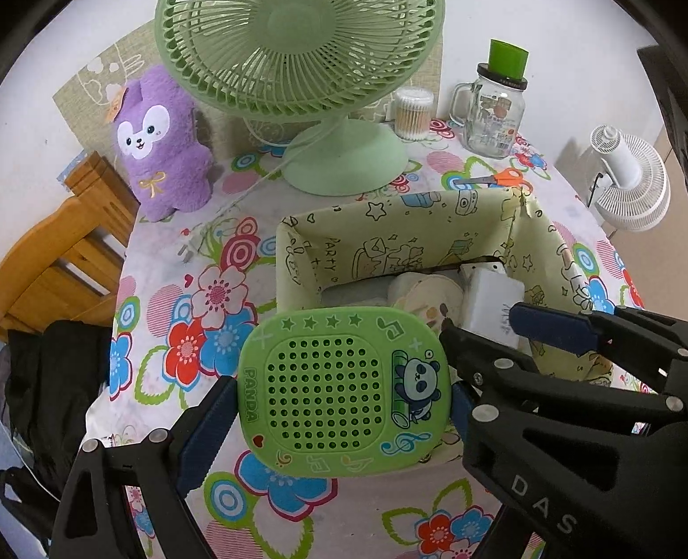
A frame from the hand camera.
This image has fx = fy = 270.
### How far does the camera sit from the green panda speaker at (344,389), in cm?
10.5

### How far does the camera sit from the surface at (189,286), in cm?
27.8

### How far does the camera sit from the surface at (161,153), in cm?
26.4

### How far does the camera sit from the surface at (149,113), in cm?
23.2

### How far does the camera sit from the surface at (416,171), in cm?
33.7

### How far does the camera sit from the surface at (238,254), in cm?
29.2

